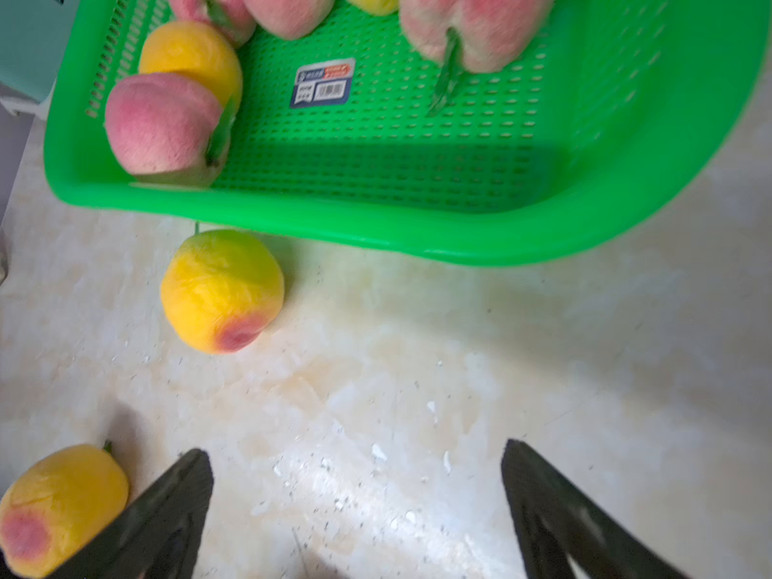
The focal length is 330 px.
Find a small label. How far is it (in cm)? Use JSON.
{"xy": [323, 81], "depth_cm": 25.8}
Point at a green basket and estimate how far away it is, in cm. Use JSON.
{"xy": [393, 165], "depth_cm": 22.3}
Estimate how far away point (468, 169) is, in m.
0.202
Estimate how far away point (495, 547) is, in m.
0.170
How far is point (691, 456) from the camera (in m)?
0.145
